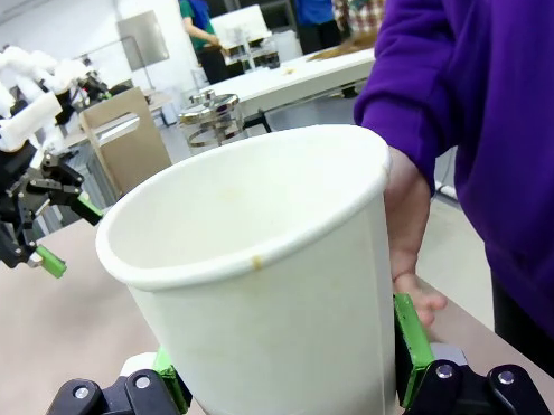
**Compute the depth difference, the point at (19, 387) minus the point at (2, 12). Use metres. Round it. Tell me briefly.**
-4.1 m, approximately.

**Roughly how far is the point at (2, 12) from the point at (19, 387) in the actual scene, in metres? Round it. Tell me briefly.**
Approximately 6.3 m.

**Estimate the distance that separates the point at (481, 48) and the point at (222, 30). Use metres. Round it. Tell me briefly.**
About 4.6 m apart.

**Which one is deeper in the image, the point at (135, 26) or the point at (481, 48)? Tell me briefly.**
The point at (135, 26) lies farther out.

